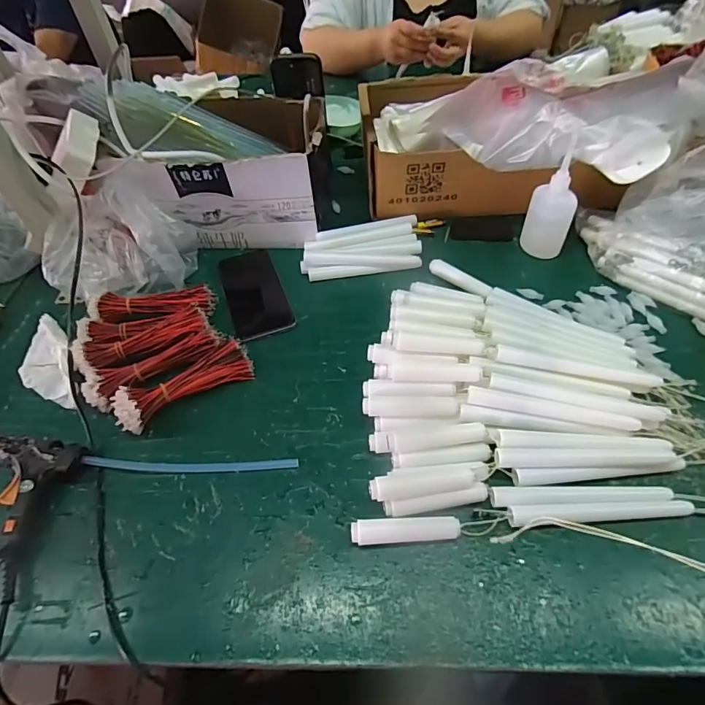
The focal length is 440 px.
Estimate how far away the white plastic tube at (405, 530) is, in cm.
37.3
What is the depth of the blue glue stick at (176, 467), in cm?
43.0
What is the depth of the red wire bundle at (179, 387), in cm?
47.2
